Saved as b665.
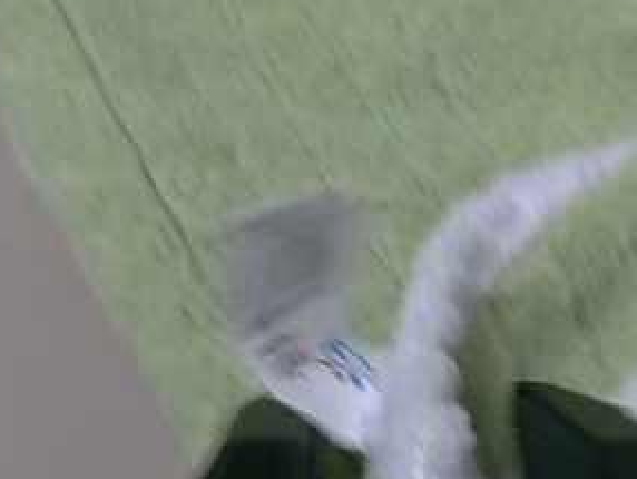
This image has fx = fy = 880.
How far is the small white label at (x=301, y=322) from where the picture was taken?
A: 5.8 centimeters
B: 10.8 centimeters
B
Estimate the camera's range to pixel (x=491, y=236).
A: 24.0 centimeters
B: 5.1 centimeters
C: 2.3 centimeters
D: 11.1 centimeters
D
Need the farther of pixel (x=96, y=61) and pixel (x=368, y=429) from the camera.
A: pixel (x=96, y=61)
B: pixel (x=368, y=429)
A
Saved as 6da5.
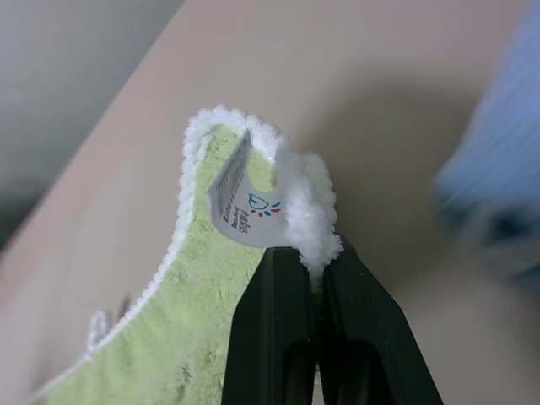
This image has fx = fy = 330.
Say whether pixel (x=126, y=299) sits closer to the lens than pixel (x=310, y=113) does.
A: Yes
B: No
B
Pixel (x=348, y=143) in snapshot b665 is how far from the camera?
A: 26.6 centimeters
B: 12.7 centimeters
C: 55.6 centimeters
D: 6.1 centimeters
B
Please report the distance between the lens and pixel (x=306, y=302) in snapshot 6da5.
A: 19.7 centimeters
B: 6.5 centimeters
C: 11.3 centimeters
B
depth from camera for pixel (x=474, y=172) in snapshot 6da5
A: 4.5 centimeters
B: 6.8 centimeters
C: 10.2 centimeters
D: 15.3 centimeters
C
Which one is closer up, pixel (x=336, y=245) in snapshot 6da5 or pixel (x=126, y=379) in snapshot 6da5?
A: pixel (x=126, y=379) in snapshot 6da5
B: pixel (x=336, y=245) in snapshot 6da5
B
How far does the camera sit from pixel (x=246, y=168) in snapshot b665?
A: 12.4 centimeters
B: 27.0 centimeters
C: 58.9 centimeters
A
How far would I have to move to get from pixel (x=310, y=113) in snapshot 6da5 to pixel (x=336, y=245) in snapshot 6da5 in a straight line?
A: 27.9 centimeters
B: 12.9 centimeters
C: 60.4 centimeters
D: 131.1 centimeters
B
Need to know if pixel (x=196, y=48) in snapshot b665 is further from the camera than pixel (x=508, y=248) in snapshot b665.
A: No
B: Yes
B
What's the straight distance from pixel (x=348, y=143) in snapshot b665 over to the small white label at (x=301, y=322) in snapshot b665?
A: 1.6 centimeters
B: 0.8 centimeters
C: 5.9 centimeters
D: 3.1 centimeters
D
